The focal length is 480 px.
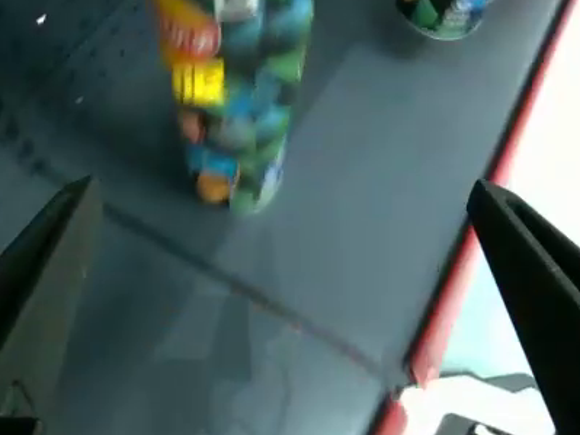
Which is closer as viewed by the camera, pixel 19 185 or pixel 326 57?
pixel 19 185

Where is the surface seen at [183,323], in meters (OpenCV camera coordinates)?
(-0.067, 0.068, 0.299)

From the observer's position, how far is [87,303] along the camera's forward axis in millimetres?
299

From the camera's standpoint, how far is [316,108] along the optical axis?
0.38m

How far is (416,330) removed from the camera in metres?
0.31

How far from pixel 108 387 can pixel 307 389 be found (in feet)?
0.39

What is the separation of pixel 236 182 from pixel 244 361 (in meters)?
0.11

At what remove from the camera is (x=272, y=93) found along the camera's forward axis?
238 mm

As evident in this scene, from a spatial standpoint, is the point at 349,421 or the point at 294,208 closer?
the point at 349,421

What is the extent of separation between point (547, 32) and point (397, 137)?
0.599 ft

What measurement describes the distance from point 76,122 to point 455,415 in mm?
918

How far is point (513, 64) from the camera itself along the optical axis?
413mm

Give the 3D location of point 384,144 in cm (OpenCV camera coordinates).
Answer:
(7.0, -5.4, 36.9)

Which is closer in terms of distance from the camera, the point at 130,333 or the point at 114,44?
the point at 130,333

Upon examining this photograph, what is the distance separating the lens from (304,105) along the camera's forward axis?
38.0 cm

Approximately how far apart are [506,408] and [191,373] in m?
0.90

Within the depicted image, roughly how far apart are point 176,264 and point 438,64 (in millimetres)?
269

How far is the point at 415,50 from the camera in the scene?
41.4 centimetres

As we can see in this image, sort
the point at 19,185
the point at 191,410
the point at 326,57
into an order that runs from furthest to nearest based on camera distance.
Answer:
the point at 326,57, the point at 19,185, the point at 191,410

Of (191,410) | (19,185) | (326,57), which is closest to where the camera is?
(191,410)

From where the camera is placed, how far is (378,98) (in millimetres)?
388

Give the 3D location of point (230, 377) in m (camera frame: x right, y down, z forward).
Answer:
(-0.036, 0.097, 0.288)

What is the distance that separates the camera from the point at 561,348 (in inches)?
3.80
